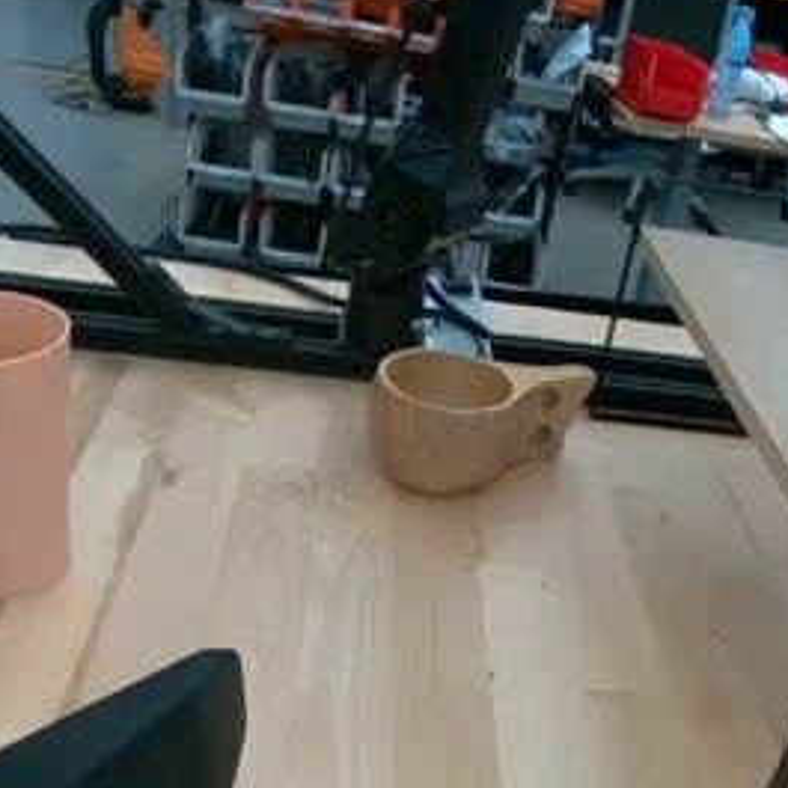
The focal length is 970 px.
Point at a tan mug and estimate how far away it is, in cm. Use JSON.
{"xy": [471, 414], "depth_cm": 56.7}
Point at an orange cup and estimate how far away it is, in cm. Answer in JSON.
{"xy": [1, 429], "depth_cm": 40.7}
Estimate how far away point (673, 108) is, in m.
2.16
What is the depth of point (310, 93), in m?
2.13
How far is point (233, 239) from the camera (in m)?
2.31
